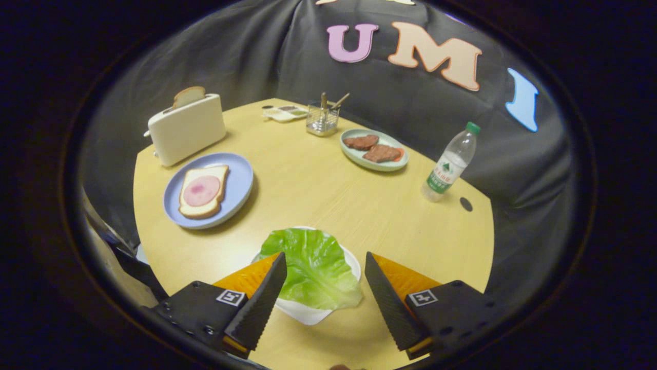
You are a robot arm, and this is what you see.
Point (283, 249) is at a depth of 20.9cm.
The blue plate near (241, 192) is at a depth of 28.0cm.
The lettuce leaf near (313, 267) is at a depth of 19.7cm.
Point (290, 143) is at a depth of 45.0cm.
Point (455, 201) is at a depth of 35.7cm.
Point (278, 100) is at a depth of 78.1cm.
